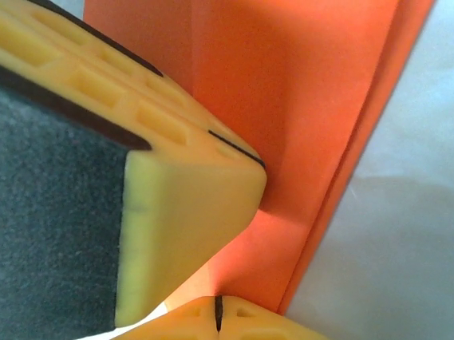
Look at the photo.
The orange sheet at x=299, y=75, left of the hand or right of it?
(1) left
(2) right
(2)
